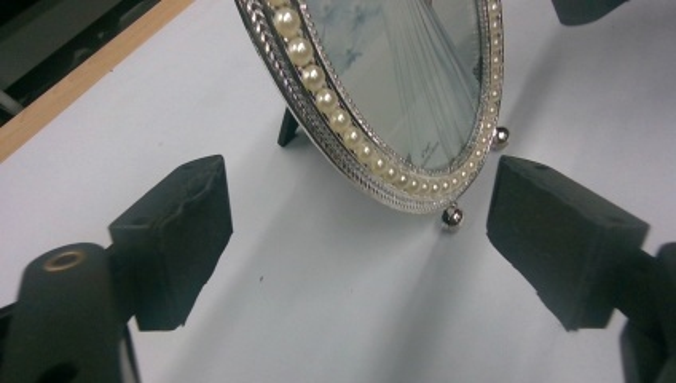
Pixel 467,244 and pixel 295,123: how much farther off is the second one? [mm]
58
Pixel 444,51 and pixel 581,31: how much farther off is the second one? [mm]
83
Pixel 367,192 and pixel 259,224: how much farther off is the second one? [mm]
66
Calculate the distance from pixel 444,51 to pixel 467,244. [mm]
89
Calculate the distance from pixel 393,166 to pixel 295,123. [mm]
110
Give me the depth of pixel 393,166. [mm]
130
